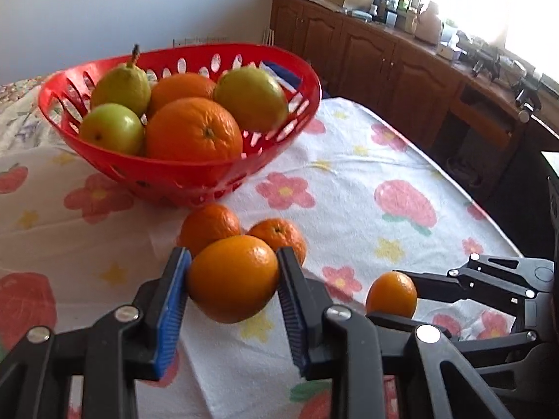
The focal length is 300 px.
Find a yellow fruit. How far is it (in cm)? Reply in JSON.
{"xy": [247, 91], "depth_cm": 24.7}
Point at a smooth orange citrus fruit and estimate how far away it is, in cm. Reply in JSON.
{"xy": [233, 278], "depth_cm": 10.3}
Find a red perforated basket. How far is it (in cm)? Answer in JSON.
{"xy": [64, 98], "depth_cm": 24.4}
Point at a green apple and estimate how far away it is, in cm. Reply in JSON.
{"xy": [110, 127], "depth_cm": 20.1}
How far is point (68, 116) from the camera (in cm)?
23.9
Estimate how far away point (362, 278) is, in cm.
22.3
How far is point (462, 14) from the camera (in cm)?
119.9
